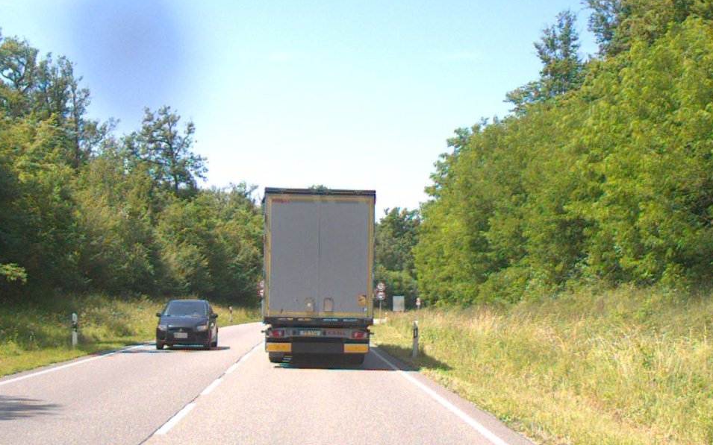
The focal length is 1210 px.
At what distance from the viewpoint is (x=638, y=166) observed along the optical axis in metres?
32.4

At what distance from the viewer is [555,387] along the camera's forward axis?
21248 mm

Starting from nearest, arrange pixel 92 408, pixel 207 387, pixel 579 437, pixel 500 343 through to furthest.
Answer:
pixel 579 437 → pixel 92 408 → pixel 207 387 → pixel 500 343

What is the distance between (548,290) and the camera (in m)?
49.3

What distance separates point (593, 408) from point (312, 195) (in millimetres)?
10821

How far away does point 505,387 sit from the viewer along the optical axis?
2167cm

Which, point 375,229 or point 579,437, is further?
point 375,229

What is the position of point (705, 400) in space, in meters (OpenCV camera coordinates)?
(3.91, 1.91, 13.43)

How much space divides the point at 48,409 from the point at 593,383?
8.34 m

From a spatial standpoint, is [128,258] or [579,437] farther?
[128,258]

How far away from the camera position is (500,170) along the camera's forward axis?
56.2 meters

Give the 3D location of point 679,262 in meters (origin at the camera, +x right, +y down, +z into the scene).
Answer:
(8.84, 1.06, 33.07)

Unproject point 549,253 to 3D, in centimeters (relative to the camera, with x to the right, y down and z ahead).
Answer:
(768, 118, 4787)

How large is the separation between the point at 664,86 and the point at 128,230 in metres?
50.6

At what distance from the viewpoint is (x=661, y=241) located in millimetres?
31414

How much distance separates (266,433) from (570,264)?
108ft

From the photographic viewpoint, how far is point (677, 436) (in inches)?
554

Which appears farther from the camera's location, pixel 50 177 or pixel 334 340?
pixel 50 177

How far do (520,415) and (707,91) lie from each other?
14531mm

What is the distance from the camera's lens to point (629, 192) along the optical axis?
33.9 metres

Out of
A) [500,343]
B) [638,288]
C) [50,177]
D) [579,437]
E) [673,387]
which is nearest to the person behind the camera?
[579,437]

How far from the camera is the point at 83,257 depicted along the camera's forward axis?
64.1m

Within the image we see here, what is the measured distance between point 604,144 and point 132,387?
73.3ft
